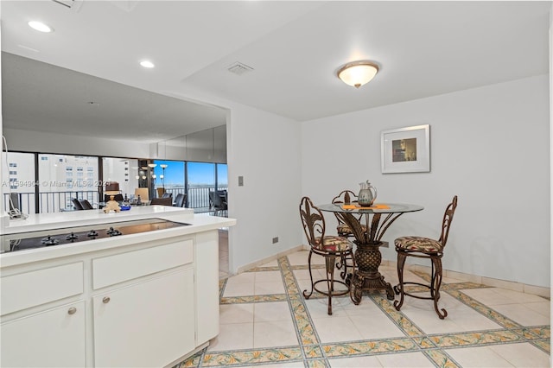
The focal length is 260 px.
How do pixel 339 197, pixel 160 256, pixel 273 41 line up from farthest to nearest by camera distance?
pixel 339 197 > pixel 273 41 > pixel 160 256

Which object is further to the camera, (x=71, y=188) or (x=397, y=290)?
(x=71, y=188)

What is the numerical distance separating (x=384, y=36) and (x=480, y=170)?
206 cm

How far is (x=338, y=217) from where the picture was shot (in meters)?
3.12

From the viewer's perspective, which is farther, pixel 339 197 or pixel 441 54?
pixel 339 197

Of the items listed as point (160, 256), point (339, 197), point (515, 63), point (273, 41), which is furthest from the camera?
point (339, 197)

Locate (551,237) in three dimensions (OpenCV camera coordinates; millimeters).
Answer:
(1583, 311, 1515)

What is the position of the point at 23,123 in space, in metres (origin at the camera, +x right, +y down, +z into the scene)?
(-4.79, -1.14, 4.99)

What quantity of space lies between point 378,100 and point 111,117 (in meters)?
4.44

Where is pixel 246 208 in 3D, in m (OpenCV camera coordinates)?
(-0.40, 0.33, 3.52)

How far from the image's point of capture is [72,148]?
20.6 ft

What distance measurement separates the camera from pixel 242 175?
3432 millimetres

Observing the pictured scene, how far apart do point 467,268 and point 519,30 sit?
8.00 ft

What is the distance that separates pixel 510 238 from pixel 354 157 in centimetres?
199

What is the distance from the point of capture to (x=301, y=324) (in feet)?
7.17

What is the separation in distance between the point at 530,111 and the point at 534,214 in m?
1.04

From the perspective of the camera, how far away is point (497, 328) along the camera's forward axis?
6.80ft

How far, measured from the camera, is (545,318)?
2.20 m

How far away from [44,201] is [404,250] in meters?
6.65

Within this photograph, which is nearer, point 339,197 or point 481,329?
point 481,329

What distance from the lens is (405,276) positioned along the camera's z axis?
324 cm

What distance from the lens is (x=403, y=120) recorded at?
3465 millimetres

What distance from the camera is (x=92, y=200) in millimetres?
5504
